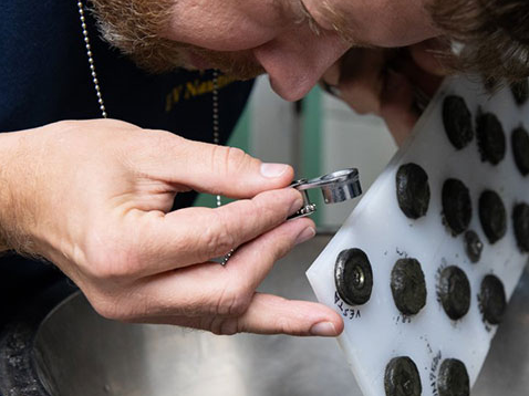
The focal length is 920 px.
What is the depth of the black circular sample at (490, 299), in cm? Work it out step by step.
Edge pixels: (489, 274), (495, 325)
Actual span ≈ 4.0 cm
Span in the image = √((495 - 489)² + (325 - 274)²) = 51 px
Distance = focal length × actual span / span in the image = 920 × 4.0 / 51 = 72.2 cm
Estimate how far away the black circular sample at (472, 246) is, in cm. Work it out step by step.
Edge pixels: (471, 230), (475, 263)
Actual span ≈ 2.5 cm
Span in the image = √((475 - 471)² + (263 - 230)²) = 33 px
Distance = focal length × actual span / span in the image = 920 × 2.5 / 33 = 69.7 cm
